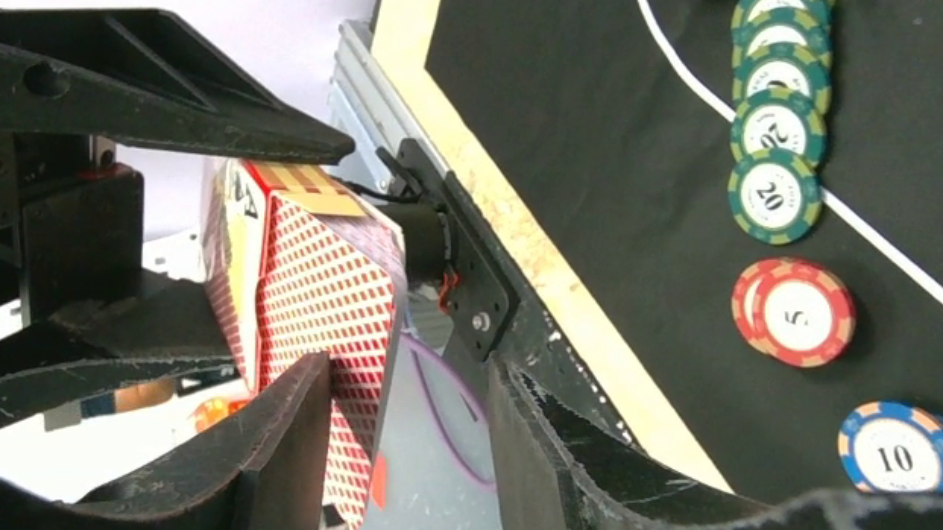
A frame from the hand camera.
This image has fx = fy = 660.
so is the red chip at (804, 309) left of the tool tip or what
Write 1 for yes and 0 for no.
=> 0
